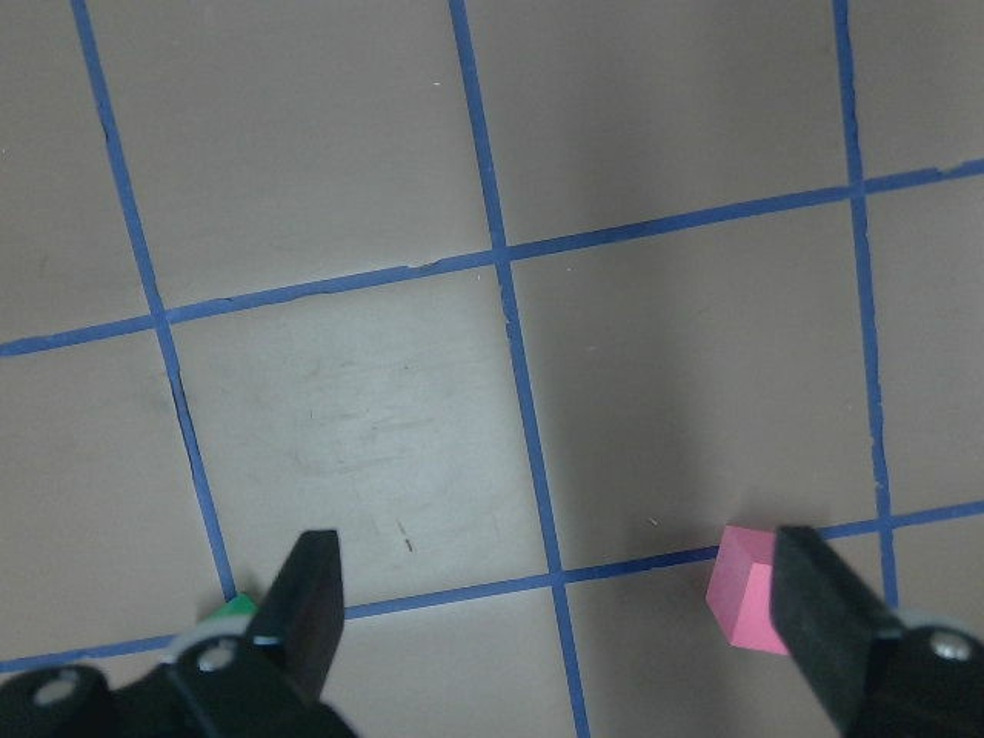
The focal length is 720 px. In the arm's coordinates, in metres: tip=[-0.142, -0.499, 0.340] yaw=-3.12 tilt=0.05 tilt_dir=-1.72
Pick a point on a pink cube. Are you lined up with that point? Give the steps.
Pink cube: at (740, 591)
Going straight down, the gripper lands at: (529, 346)
Gap right in the image ~ 0.133 m
Gap up in the image ~ -0.155 m
Image right, in the arm's axes = (cos(yaw), sin(yaw)) = (cos(-3.12), sin(-3.12)) = (-1.000, -0.022)
Image up, in the arm's axes = (-sin(yaw), cos(yaw)) = (0.022, -1.000)
Move = gap right * image right + gap up * image up = 0.133 * (-1.000, -0.022) + (-0.155) * (0.022, -1.000) = (-0.136, 0.152) m
Target = tip + move = (-0.142, -0.499) + (-0.136, 0.152) = (-0.278, -0.347) m
Distance to move = sqrt((-0.136)**2 + 0.152**2) = 0.204 m
Lined up (within 0.02 m)? 0.204 >= 0.02, so no
